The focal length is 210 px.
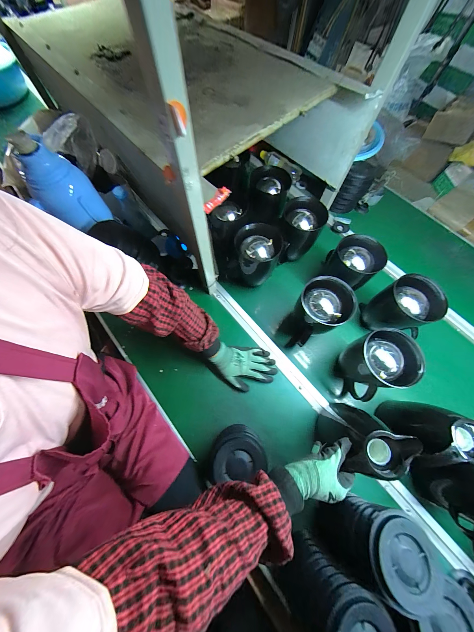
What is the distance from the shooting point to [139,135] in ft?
1.548

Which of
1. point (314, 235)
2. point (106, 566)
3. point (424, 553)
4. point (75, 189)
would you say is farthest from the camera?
point (314, 235)

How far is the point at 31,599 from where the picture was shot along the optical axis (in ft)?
0.562

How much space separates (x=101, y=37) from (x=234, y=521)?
45.72 inches

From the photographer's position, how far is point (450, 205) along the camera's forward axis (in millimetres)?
915

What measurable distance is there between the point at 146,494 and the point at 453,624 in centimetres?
55.9

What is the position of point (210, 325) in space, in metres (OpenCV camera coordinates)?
(-0.065, 0.022, 0.496)

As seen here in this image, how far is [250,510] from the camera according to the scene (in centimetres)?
29.1

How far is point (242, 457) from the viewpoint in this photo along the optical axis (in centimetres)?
43.9

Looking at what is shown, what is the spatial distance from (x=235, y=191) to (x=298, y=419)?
2.274 feet

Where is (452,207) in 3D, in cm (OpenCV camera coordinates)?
(95.9, -48.4, 91.4)

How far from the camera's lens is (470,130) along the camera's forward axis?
148.7cm

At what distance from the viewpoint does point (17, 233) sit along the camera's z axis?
0.182 m

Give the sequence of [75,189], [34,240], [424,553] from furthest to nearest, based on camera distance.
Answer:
1. [75,189]
2. [424,553]
3. [34,240]

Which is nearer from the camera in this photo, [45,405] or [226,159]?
[45,405]

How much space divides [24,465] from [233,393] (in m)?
0.422

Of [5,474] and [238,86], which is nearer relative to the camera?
[5,474]

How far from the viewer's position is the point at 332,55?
0.722m

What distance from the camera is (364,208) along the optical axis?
781 mm

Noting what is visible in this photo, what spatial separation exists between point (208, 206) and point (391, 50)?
0.476 metres

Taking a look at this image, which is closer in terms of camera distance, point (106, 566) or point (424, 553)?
point (106, 566)

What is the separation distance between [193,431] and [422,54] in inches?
83.90

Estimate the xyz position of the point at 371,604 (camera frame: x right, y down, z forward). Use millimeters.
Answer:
(206, 443, 315)
